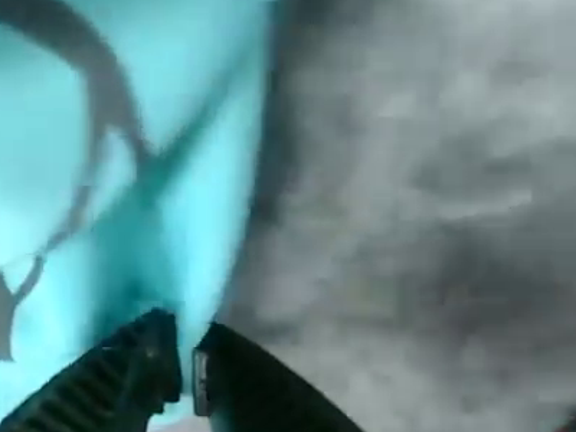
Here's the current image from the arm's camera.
Depth estimate for the surface at (x=298, y=162), please. In inches, please. A rough figure will do. Digits only.
Answer: 4
Depth order question: does the surface at (x=461, y=265) come after the surface at (x=547, y=19) going away from the camera? Write 1 for yes and 0 for no.
Answer: 1
The surface at (x=559, y=406) is how far from the surface at (x=527, y=150), in inches? A rough figure will do. Digits only.
Answer: 2
What is the direct line distance between the surface at (x=163, y=337) and the surface at (x=547, y=19), in inches? A rough figure will do. Digits only.
Answer: 3
Looking at this photo, what's the depth of the surface at (x=163, y=337), in inches? A rough figure will do. Digits only.
Answer: 5
What distance is the surface at (x=527, y=150) from the camera at, in inches? A rough figure will do. Digits only.
Answer: 4
Are the camera and the surface at (x=370, y=244) less than 10 in apart? Write 1 for yes and 0 for no.
Answer: 1
